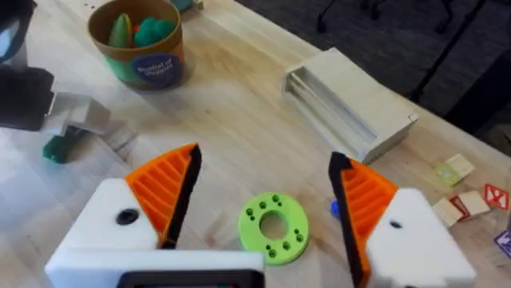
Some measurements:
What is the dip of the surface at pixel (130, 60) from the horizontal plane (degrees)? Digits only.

86

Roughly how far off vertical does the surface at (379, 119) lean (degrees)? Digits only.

90

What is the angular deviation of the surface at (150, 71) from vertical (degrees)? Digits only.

7

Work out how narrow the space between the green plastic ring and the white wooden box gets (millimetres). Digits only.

106

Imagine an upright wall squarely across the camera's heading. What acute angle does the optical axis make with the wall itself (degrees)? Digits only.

33

